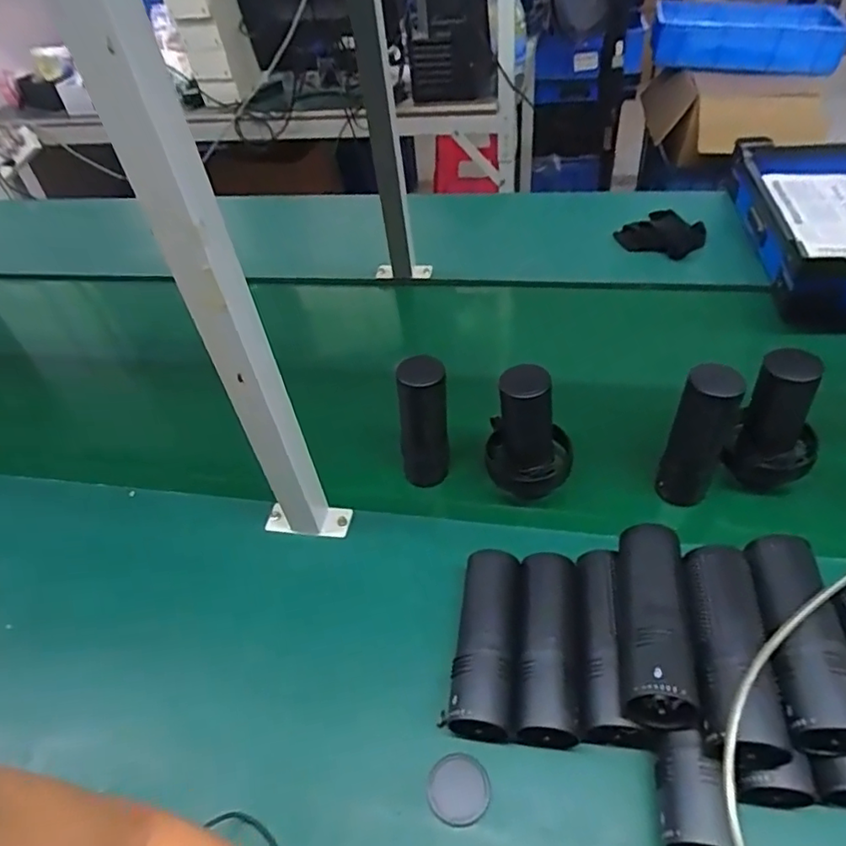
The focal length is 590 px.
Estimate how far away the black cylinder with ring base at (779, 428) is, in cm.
62.5
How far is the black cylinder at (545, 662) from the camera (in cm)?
54.5
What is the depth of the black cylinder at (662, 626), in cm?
50.0
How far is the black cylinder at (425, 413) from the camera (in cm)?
69.9
